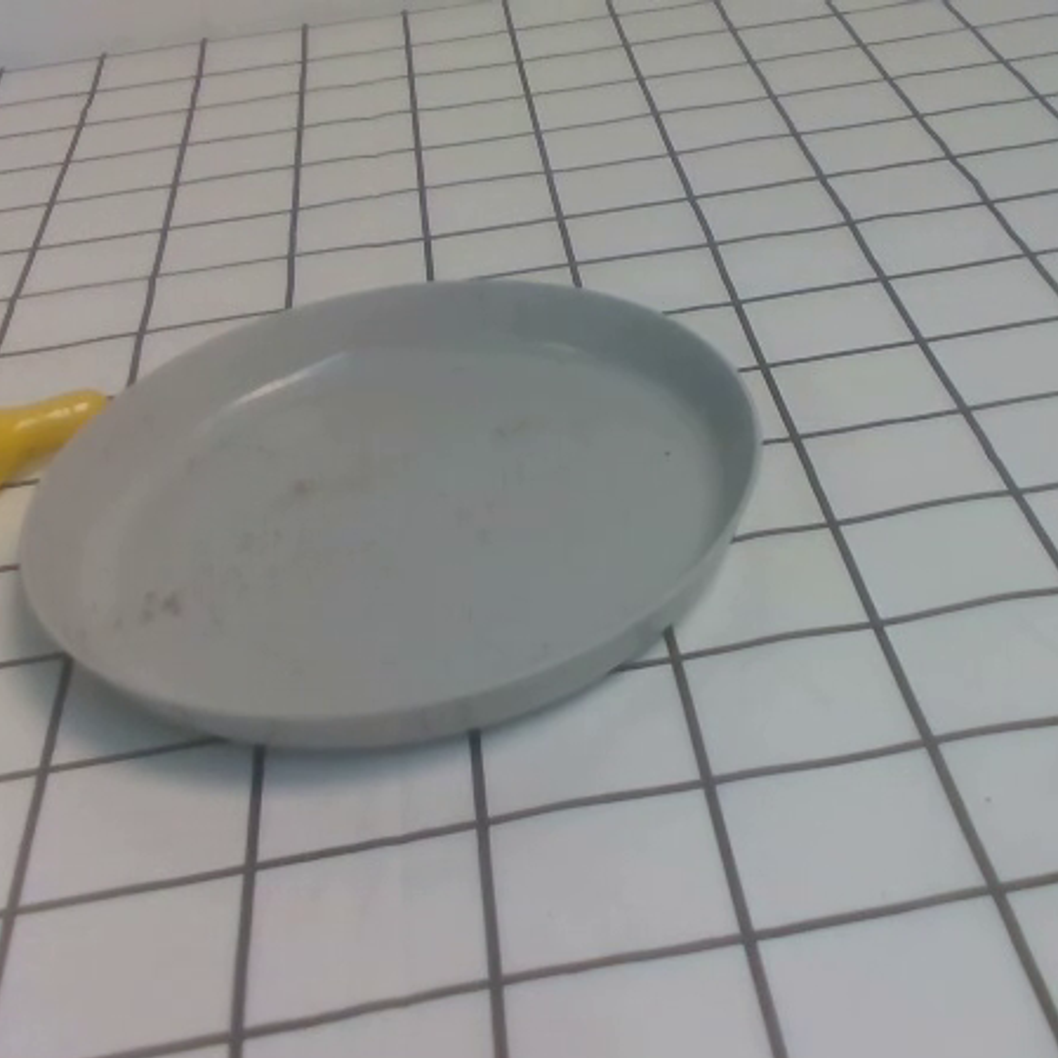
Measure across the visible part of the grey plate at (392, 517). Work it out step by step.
True span ~ 19.4 cm
Edges: (30, 600), (758, 432)
Apparent span = sqrt((758 - 30)**2 + (600 - 432)**2) = 747 px
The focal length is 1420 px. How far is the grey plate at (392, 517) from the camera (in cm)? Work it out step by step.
Distance from the camera = focal length * true span / apparent span = 1420 * 19.4 / 747 = 36.9 cm
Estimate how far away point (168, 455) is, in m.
0.423
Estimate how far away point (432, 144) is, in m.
0.624
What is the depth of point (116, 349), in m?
0.497
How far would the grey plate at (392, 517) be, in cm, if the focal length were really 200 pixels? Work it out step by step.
Distance from the camera = focal length * true span / apparent span = 200 * 19.4 / 747 = 5.2 cm
